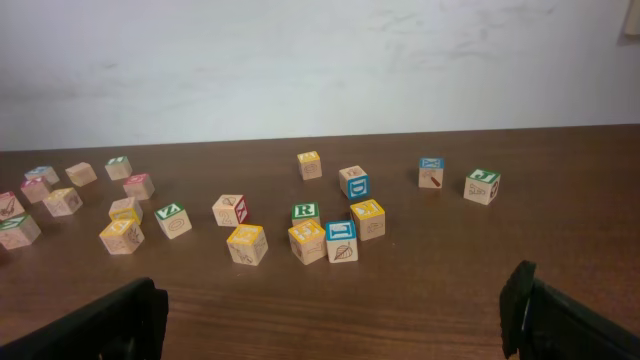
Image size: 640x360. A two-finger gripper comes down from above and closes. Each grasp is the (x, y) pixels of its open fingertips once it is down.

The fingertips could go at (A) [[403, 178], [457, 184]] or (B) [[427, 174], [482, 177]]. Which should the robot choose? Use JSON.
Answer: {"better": "A", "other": "finger_hits_object"}

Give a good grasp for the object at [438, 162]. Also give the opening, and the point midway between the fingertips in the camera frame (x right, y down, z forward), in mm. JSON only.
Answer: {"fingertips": [[414, 178], [446, 180]], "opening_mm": 42, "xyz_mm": [154, 1, 442]}

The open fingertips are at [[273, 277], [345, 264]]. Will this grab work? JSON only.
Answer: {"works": false, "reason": "slips"}

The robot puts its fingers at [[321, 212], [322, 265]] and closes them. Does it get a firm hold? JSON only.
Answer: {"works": true}

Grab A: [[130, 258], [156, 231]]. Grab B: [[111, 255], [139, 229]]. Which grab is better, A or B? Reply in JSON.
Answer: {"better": "B", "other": "misses"}

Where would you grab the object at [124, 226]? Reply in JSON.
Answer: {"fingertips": [[90, 253], [156, 237]]}

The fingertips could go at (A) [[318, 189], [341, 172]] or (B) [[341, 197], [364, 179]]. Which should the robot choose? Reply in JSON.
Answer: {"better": "B", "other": "misses"}

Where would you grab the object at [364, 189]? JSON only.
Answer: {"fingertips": [[337, 193], [371, 183]]}

